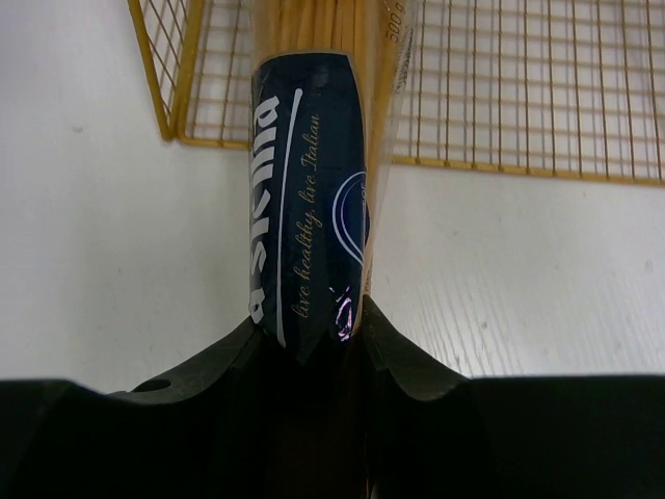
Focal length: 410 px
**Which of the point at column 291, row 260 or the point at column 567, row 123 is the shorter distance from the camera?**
point at column 291, row 260

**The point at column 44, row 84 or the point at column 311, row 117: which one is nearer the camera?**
point at column 311, row 117

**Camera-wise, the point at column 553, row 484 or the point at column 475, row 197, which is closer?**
point at column 553, row 484

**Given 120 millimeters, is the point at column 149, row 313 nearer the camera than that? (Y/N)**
N

